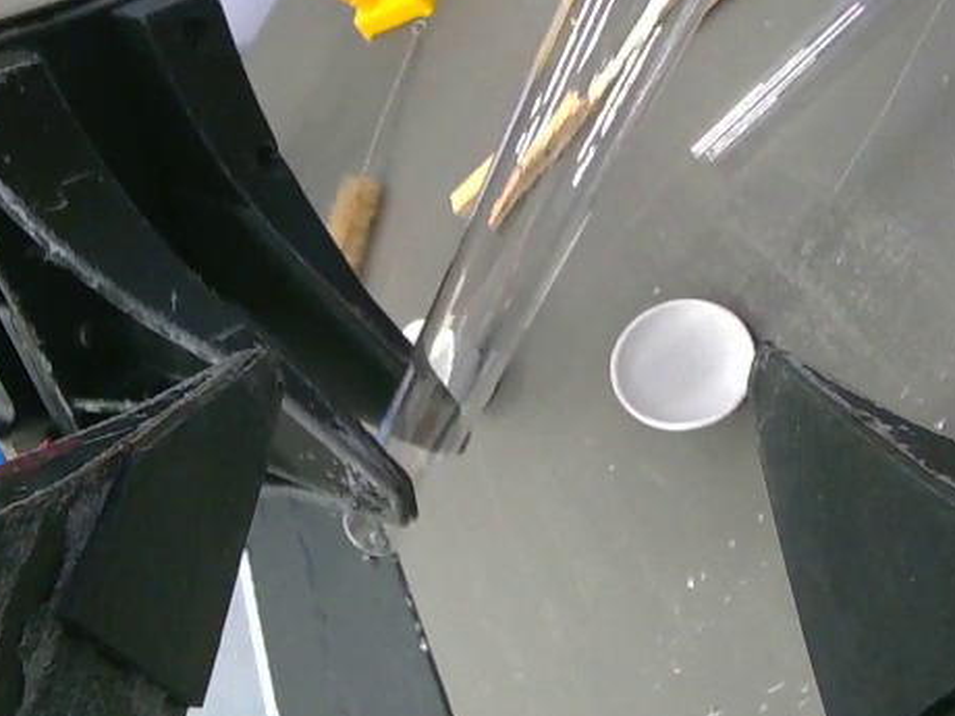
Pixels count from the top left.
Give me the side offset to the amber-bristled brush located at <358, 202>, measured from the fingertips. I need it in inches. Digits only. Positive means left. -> 4.1
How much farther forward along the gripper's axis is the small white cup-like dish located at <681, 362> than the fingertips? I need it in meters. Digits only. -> 0.084
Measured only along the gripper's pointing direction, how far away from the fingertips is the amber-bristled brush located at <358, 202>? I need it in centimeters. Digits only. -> 26.5
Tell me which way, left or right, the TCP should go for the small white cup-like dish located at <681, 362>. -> right
